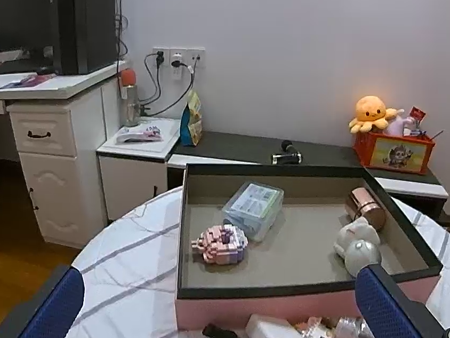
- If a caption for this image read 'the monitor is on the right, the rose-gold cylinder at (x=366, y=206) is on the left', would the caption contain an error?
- yes
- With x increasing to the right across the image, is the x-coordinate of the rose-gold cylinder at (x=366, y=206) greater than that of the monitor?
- yes
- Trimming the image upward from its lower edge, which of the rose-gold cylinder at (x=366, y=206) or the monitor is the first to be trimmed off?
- the rose-gold cylinder
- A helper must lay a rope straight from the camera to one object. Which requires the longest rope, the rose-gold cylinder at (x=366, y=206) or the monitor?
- the monitor
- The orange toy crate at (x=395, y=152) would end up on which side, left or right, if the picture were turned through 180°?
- left
